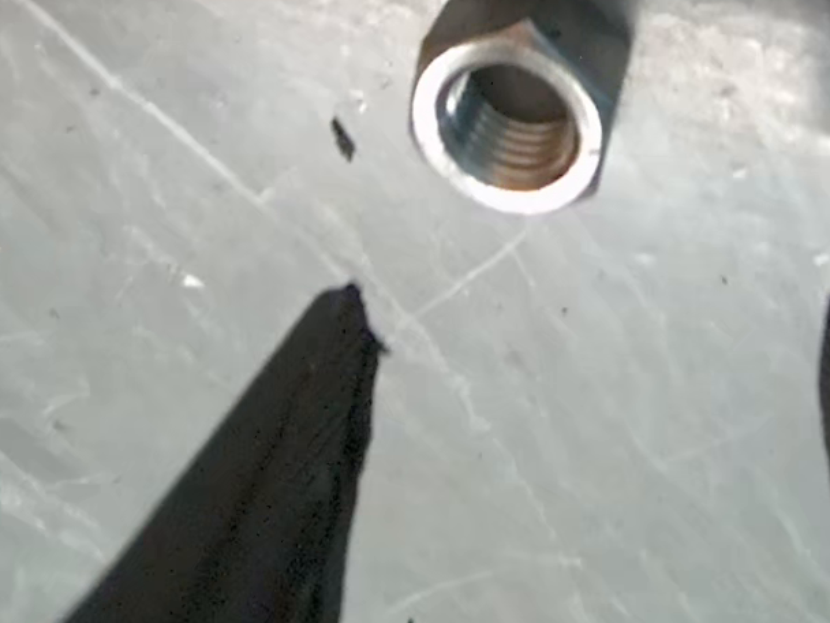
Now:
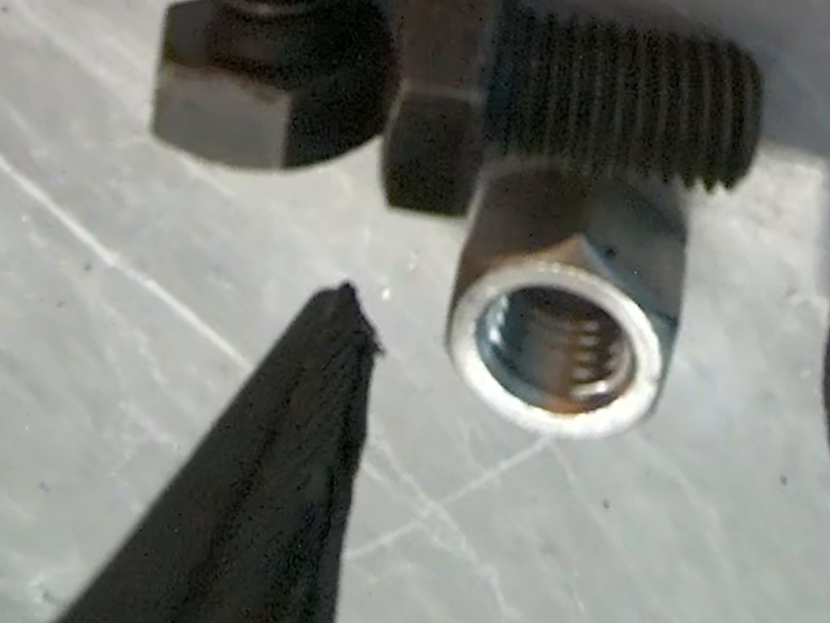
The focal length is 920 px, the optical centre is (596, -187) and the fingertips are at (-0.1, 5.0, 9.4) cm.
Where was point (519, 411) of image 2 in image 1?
[475, 191]
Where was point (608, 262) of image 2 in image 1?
[554, 43]
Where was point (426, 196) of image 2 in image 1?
out of view
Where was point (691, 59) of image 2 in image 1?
out of view
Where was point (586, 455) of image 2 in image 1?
[543, 261]
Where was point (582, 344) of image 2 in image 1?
[531, 132]
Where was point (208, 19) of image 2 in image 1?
out of view
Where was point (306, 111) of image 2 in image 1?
out of view
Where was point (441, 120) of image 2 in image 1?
out of view
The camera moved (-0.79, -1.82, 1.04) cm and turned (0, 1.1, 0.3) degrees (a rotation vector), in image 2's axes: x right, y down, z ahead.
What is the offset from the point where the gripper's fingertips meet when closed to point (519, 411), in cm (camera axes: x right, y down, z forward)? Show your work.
In image 1: (475, 191)
Lens distortion: small
With the camera's turn undone = (475, 191) rotated by (0, -1.1, -0.3) degrees = (459, 193)
Shift in y = 193 − 411 = -218 px
Pixels from centre = 193 − (-187) = 380 px
Depth = (focal length × move down − pixels from centre × move ahead) ÷ shift = (920 × (-1.82) − 380 × 1.04) ÷ (-218) = (-1674.4 − 395.2) ÷ (-218) = -2069.6 ÷ (-218) = 9.5 cm
Right of the camera ≈ -0.8 cm
Down from the camera ≈ 5.8 cm
From the fingertips = (right, down, depth) − fingertips = (-0.8, 5.8, 9.5) − (-0.1, 5.0, 9.4) = (-0.7, 0.8, 0.1) cm
If I closed now, would that point be between the fingertips? yes
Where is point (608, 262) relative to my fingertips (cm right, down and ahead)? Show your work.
In image 1: (554, 43)
Lens distortion: small
With the camera's turn undone = (554, 43) rotated by (0, -1.1, -0.3) degrees = (537, 44)
Shift in y = 44 − 262 = -218 px
Pixels from centre = 44 − (-187) = 231 px
Depth = (focal length × move down − pixels from centre × move ahead) ÷ shift = (920 × (-1.82) − 231 × 1.04) ÷ (-218) = (-1674.4 − 240.24) ÷ (-218) = -1914.64 ÷ (-218) = 8.8 cm
Right of the camera ≈ 0.1 cm
Down from the camera ≈ 4.0 cm
From the fingertips = (right, down, depth) − fingertips = (0.1, 4.0, 8.8) − (-0.1, 5.0, 9.4) = (0.2, -1.0, -0.6) cm
If I closed now, would that point be between the fingertips? maybe
